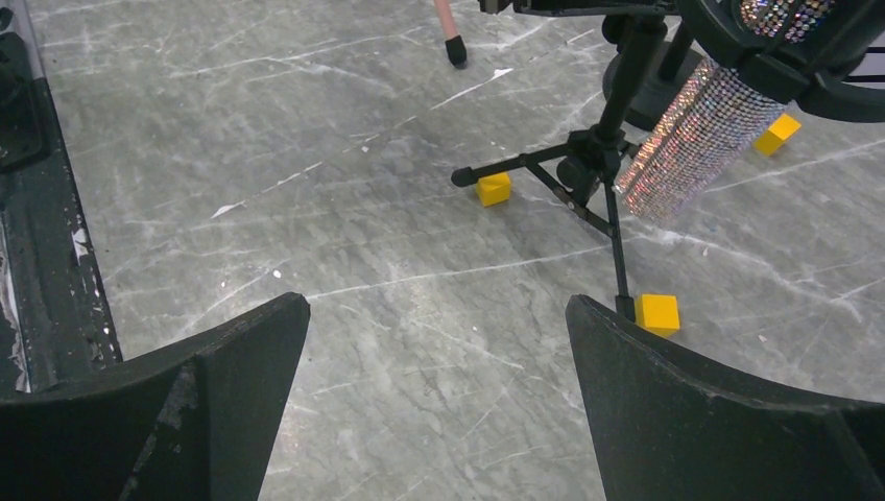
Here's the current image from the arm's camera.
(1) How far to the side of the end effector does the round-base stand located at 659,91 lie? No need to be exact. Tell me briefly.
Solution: 8 in to the right, more or less.
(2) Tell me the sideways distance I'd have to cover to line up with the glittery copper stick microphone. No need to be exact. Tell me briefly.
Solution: Looks like 5 in to the right.
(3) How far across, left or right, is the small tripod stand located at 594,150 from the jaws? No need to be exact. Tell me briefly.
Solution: Looks like 4 in to the right.
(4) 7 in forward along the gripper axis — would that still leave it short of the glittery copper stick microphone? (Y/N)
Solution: N.
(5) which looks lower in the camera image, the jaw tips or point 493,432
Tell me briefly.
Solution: Point 493,432 is lower in the camera image.
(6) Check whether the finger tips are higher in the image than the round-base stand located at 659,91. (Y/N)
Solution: N.
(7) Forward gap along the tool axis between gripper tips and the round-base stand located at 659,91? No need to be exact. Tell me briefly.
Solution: 12 in from the fingertips.
